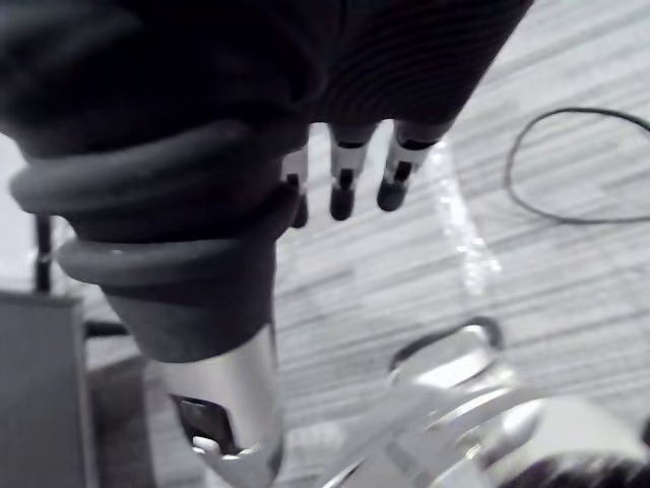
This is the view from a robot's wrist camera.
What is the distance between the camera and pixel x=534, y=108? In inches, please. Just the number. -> 22.3
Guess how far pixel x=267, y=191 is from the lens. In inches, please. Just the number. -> 2.4
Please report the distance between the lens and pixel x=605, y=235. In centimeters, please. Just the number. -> 49.7
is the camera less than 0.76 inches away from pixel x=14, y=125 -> nope
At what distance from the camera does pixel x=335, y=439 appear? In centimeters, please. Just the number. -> 59.6
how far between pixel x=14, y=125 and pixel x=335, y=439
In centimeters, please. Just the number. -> 67.3
